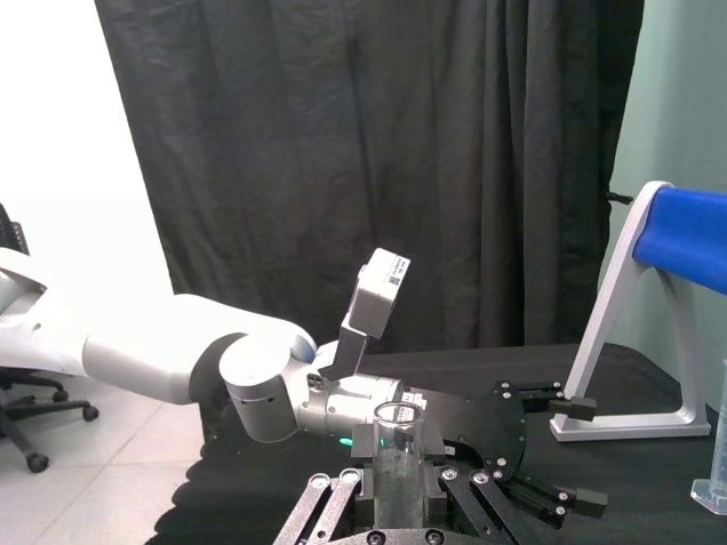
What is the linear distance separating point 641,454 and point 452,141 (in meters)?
0.785

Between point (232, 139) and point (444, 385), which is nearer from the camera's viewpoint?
point (444, 385)

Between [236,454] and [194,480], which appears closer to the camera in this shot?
[194,480]

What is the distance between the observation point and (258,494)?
44.9 cm

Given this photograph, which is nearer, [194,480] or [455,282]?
[194,480]

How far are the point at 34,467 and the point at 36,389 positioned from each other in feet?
2.170

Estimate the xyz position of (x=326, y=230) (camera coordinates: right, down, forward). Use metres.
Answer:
(-0.099, -0.113, 1.207)

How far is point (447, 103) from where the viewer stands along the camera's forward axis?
1.050 meters

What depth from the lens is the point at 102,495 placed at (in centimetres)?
147.1

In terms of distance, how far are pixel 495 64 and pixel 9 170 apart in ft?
6.634

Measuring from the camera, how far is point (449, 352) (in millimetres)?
720

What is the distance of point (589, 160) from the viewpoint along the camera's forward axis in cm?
78.3

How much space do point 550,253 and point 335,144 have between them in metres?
0.599

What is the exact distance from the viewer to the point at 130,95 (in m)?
1.187

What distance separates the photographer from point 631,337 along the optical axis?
1184 millimetres

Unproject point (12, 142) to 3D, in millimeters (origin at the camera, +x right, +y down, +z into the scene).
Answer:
(-1450, -538, 1868)

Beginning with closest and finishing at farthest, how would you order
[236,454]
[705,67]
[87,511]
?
[236,454] → [705,67] → [87,511]

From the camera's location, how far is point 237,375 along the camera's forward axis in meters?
0.358

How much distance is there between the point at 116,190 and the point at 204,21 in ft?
3.333

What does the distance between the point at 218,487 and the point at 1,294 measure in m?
0.284

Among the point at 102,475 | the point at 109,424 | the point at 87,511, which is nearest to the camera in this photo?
the point at 87,511

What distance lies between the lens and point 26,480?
5.180ft

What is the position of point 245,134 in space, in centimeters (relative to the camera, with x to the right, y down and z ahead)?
(-30.6, -35.8, 117.2)
